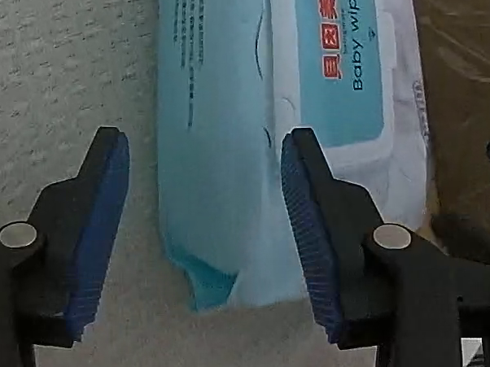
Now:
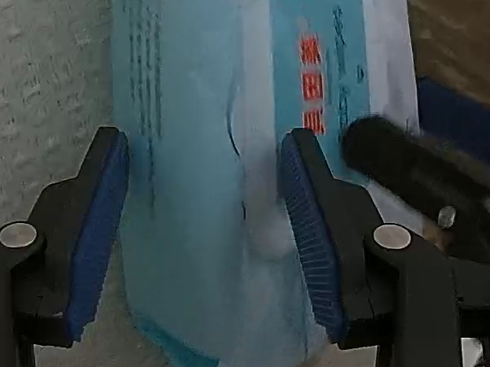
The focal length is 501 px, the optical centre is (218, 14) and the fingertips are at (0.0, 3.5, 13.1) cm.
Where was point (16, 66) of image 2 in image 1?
[80, 10]
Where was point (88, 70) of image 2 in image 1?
[138, 19]
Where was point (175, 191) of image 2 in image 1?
[209, 120]
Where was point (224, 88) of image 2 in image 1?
[254, 31]
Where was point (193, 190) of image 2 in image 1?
[225, 120]
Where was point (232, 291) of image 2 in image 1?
[255, 215]
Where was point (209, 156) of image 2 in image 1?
[240, 92]
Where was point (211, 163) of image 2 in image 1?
[242, 98]
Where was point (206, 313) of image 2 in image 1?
[230, 235]
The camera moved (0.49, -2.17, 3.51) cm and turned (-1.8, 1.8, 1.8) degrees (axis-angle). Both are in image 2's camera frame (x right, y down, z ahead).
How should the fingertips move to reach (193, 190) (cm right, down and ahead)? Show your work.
In image 1: (225, 120)
Lens distortion: too large to triangulate
Estimated depth ~ 11.9 cm
Right of the camera ~ -0.6 cm
Down from the camera ~ 4.4 cm
Offset = (right, down, depth) - fingertips = (-0.6, 4.4, 11.9) - (0.0, 3.5, 13.1) = (-0.6, 0.9, -1.2) cm
If I closed now, would that point be between the fingertips? yes
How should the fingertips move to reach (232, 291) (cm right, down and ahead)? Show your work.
In image 1: (255, 215)
Lens distortion: too large to triangulate
Estimated depth ~ 11.5 cm
Right of the camera ~ 0.4 cm
Down from the camera ~ 7.2 cm
Offset = (right, down, depth) - fingertips = (0.4, 7.2, 11.5) - (0.0, 3.5, 13.1) = (0.4, 3.7, -1.6) cm
If I closed now, would that point be between the fingertips? no
